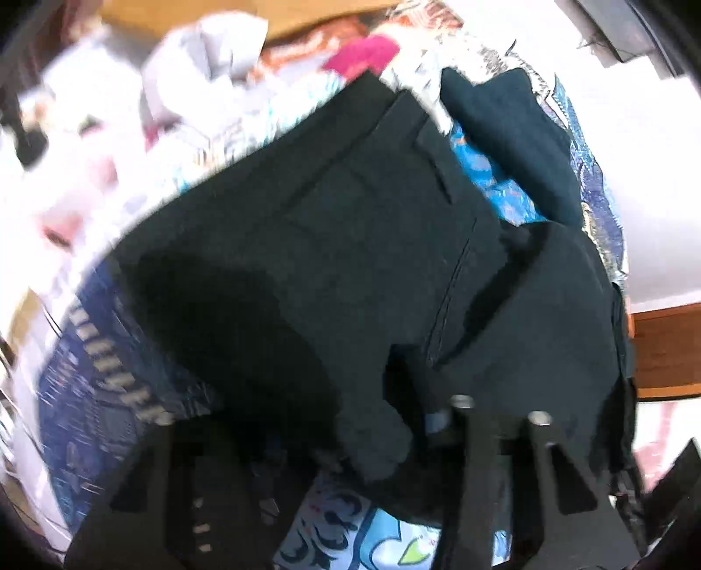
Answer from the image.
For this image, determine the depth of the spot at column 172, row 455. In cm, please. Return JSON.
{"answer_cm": 5.4}
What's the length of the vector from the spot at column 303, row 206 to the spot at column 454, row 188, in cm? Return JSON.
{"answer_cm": 9.6}
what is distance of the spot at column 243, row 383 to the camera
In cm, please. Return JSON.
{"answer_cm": 8.5}
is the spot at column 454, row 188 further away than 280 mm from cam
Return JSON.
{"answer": false}
